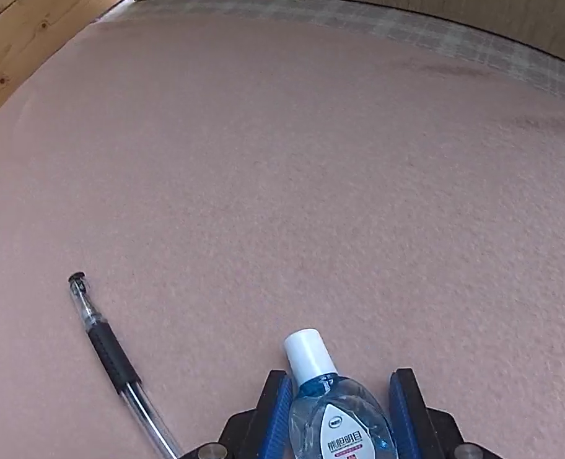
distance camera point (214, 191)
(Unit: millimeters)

approximately 174 mm

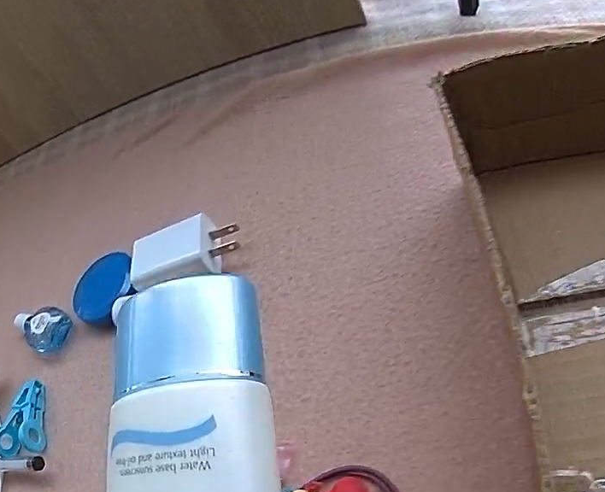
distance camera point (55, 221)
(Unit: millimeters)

approximately 394 mm

